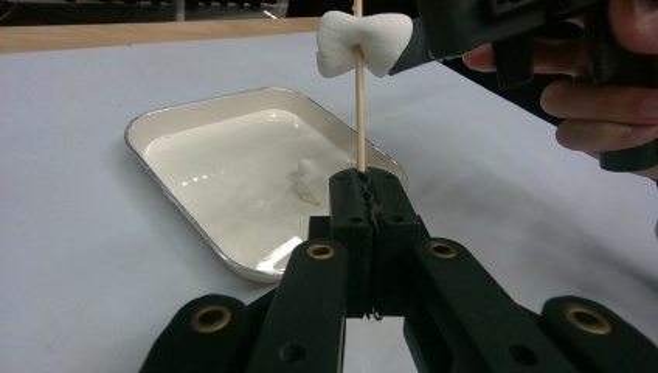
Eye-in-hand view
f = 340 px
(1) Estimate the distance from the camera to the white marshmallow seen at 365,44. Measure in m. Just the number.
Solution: 0.139
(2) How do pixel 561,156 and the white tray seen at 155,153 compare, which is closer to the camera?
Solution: white tray seen at 155,153
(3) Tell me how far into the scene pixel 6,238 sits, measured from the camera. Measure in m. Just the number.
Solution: 0.158
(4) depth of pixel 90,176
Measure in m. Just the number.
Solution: 0.197
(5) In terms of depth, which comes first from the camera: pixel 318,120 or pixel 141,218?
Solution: pixel 141,218
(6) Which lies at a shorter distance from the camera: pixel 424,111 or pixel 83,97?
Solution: pixel 83,97
